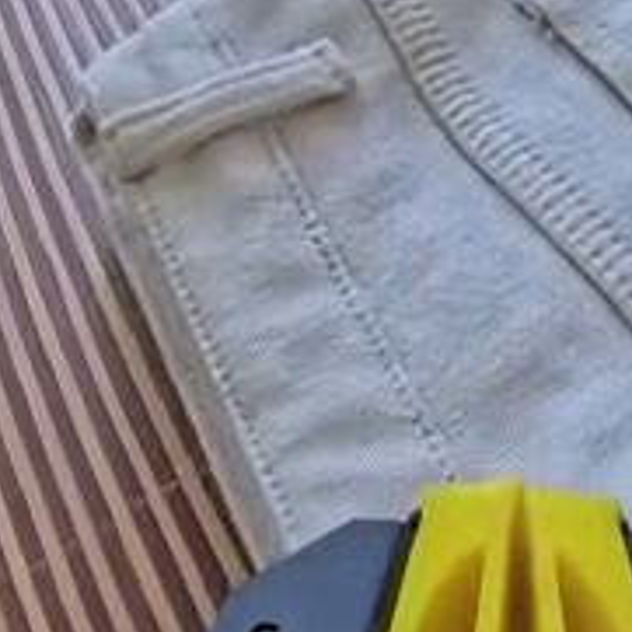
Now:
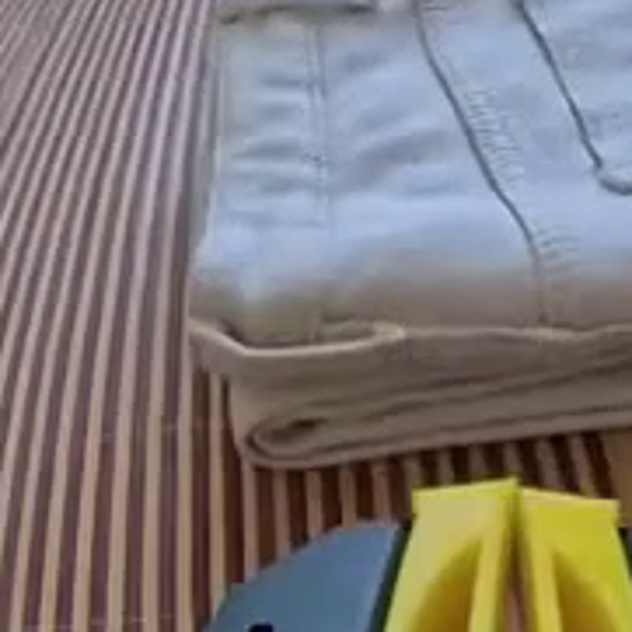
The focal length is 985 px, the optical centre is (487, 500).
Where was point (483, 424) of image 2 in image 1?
out of view
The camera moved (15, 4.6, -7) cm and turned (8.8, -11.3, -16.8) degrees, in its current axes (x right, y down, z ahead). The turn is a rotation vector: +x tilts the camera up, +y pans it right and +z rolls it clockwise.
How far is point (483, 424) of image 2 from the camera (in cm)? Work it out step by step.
In image 1: out of view, so can't triangulate
Depth by eye ≈ 40.9 cm
